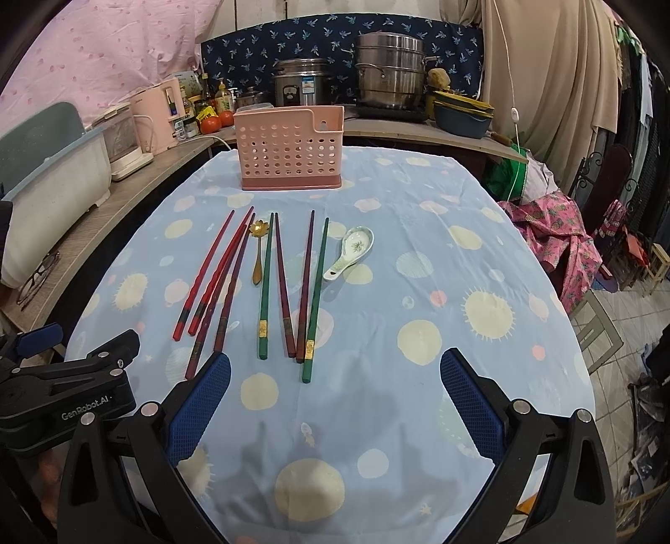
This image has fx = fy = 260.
pixel (302,335) depth (from camera) ... 23.4 centimetres
pixel (246,381) distance from lens ... 20.5 centimetres
pixel (488,464) camera range ... 14.7 centimetres
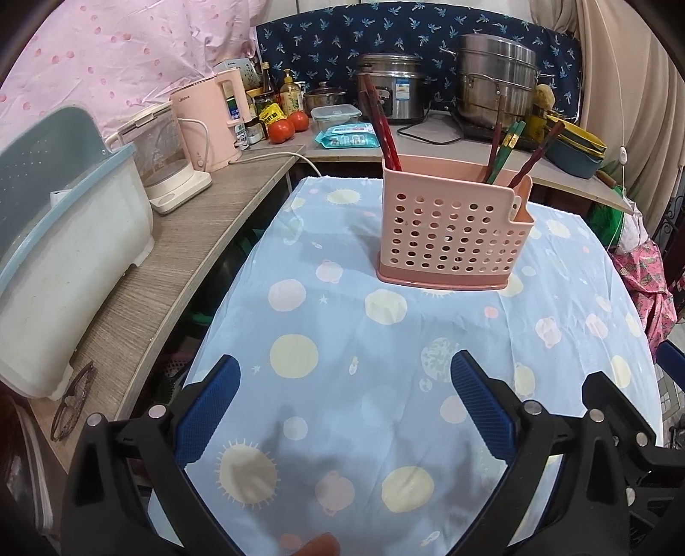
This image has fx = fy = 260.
pixel (323,468) depth (from camera) ... 19.0 centimetres
pixel (346,316) distance from lens ... 30.0 centimetres
pixel (421,122) camera range ... 80.5 centimetres
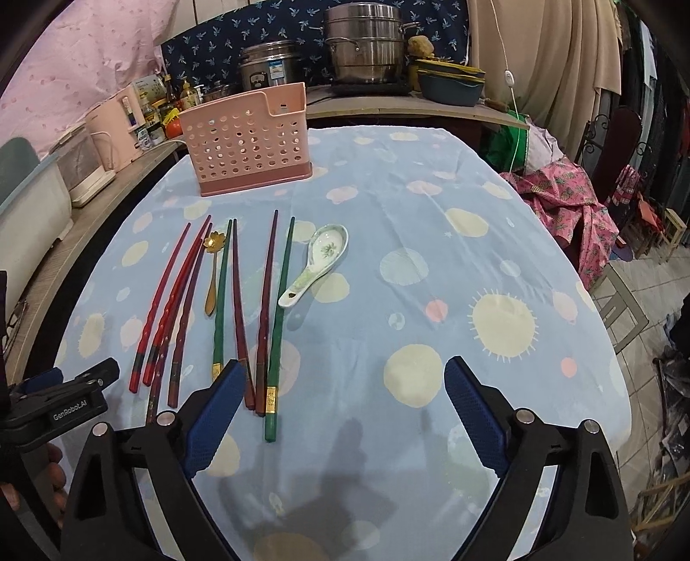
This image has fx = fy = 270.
pixel (282,398) depth (from camera) ... 17.6 centimetres
pixel (510,362) distance from lens ... 18.0 centimetres
pixel (281,377) camera range ... 18.7 centimetres
